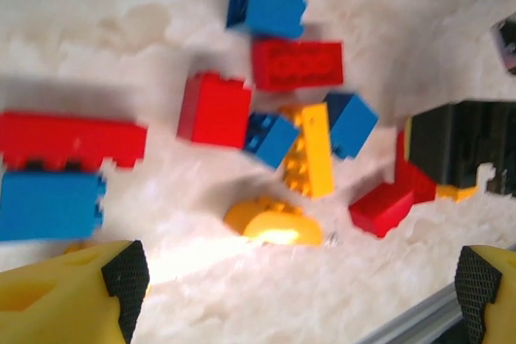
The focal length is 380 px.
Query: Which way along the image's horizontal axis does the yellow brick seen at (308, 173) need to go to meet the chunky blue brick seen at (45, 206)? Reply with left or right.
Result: left
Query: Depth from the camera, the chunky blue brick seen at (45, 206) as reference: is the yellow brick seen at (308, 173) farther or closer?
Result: farther
